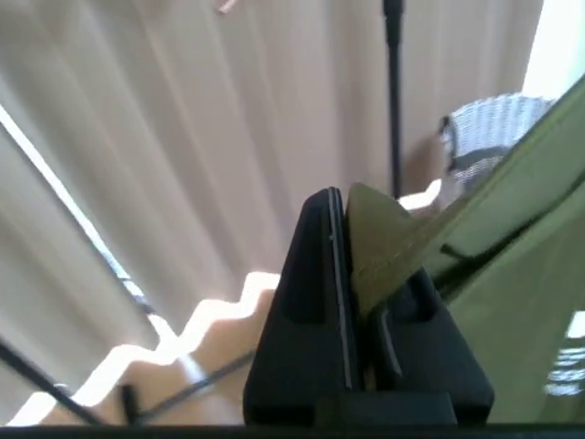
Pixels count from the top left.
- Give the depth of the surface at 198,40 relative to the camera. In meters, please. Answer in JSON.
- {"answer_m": 0.73}
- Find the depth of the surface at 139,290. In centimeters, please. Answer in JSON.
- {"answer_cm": 99}
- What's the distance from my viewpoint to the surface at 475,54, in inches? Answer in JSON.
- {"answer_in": 43}
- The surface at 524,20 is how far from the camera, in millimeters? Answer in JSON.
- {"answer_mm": 1115}
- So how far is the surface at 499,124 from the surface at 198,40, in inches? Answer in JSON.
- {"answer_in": 30}
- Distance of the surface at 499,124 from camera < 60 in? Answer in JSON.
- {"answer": true}
